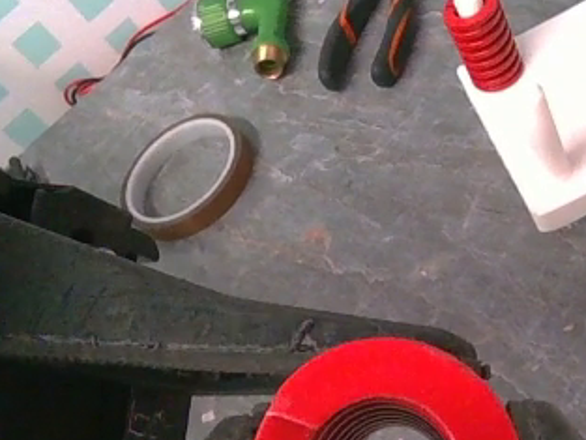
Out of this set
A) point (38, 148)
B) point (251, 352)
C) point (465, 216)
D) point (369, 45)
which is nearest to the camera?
point (251, 352)

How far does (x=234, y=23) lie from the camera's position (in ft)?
1.735

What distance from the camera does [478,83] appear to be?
1.247 feet

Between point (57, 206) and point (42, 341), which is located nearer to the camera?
point (42, 341)

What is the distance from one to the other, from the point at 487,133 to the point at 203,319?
304 millimetres

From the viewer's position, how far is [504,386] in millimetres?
308

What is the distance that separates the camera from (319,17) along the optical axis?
51.7cm

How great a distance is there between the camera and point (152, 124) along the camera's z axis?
54.5 centimetres

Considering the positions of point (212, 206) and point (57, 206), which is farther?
point (212, 206)

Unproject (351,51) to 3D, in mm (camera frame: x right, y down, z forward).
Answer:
(39, -111, 474)

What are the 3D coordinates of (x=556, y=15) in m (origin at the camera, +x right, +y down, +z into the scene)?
(0.153, -0.118, 0.405)

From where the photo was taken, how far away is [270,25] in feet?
1.650

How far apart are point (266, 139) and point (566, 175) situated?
0.673 feet

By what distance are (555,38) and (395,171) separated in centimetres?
11.3

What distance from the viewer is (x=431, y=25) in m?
0.453

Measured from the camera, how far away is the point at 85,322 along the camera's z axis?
4.51 inches

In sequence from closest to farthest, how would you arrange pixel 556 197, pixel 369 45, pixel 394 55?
pixel 556 197 < pixel 394 55 < pixel 369 45

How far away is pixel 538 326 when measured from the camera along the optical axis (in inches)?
12.37

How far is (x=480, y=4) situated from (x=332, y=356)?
298mm

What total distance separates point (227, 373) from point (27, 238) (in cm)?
3.9

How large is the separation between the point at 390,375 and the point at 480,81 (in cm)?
31.8

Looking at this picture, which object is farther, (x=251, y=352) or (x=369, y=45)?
(x=369, y=45)

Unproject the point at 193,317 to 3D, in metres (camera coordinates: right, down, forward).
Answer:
(-0.015, 0.015, 0.112)
